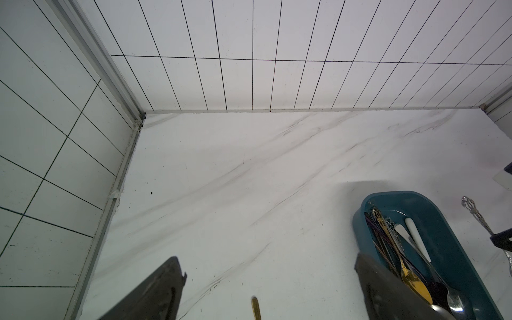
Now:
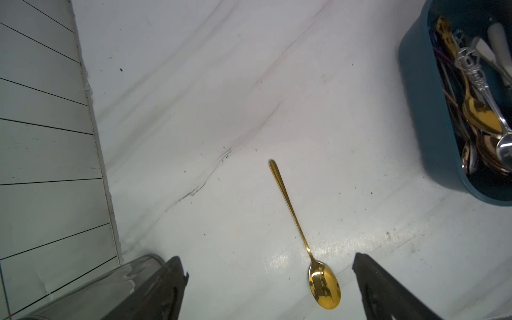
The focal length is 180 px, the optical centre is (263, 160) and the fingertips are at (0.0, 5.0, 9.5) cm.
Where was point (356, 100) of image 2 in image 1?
[326, 253]
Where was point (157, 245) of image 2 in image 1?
out of view
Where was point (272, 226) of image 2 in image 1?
out of view
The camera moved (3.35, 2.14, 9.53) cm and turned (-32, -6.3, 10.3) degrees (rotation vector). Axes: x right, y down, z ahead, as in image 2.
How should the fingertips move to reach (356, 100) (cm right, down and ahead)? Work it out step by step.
Same point in image 1: (326, 253)
Lens distortion: small, but non-square pixels can throw off triangulation
Depth ≈ 26.7 cm
Right of the camera ≈ 13.7 cm
Down from the camera ≈ -8.3 cm
From the fingertips = (right, down, depth) - fingertips = (13.7, -8.3, 26.7) - (0.0, 5.0, 9.5) = (13.7, -13.3, 17.2) cm
Between the fingers? no
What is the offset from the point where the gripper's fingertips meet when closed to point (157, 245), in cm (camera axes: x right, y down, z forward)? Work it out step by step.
Same point in image 1: out of view, so can't triangulate
Depth ≈ 28.4 cm
Right of the camera ≈ -17.0 cm
Down from the camera ≈ 12.7 cm
From the fingertips = (right, down, depth) - fingertips = (-17.0, 12.7, 28.4) - (0.0, 5.0, 9.5) = (-17.0, 7.7, 18.9) cm
Between the fingers? no
